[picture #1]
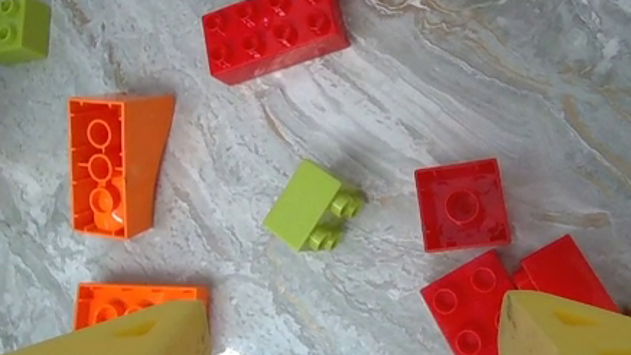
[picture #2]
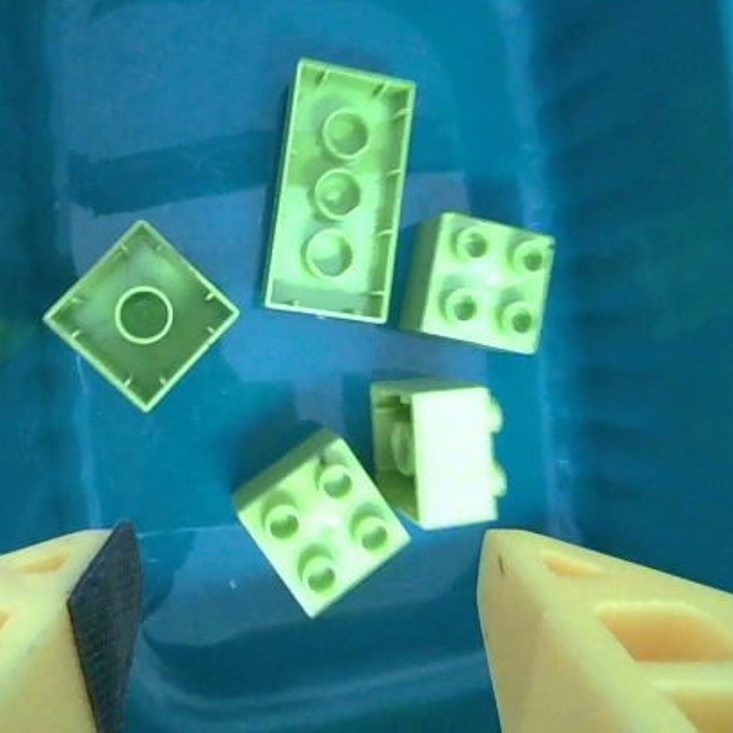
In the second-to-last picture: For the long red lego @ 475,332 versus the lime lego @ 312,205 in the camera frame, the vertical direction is down.
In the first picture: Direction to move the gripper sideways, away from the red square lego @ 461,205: left.
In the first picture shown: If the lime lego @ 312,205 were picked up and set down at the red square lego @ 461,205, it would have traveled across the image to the right.
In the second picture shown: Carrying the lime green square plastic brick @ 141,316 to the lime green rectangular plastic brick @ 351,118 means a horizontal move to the right in the frame.
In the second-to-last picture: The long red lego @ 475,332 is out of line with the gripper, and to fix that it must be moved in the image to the left.
